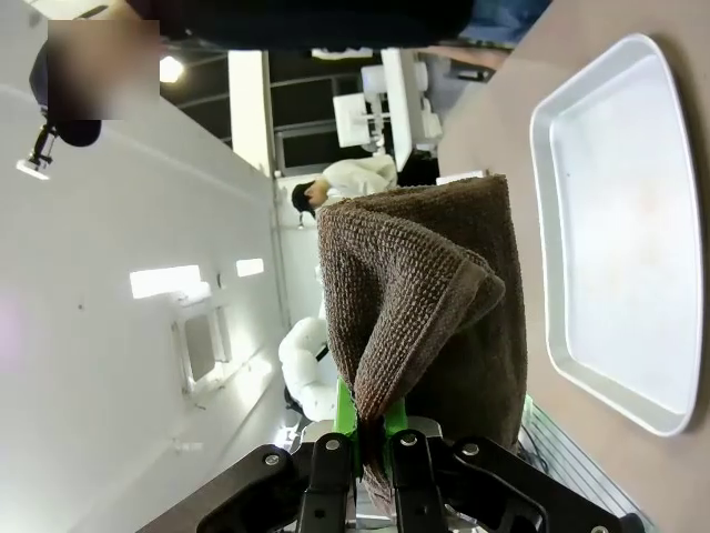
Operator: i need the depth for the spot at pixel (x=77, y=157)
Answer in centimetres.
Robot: 185.0cm
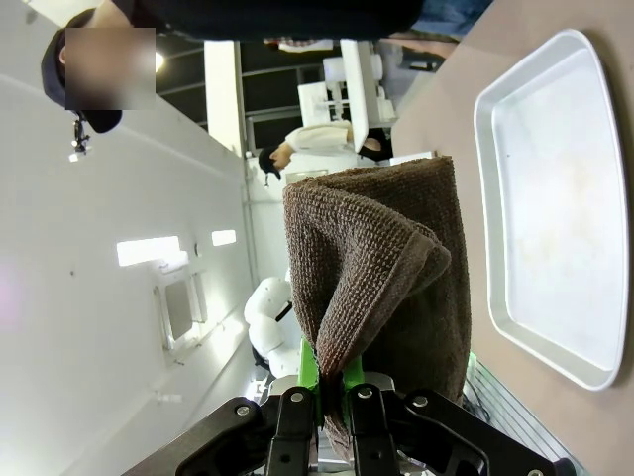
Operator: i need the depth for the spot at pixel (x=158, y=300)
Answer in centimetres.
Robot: 287.6cm
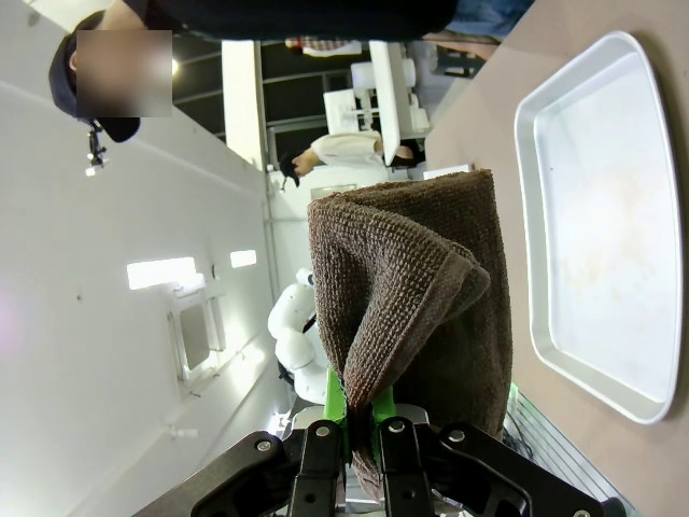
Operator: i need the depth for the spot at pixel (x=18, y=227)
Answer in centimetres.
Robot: 139.5cm
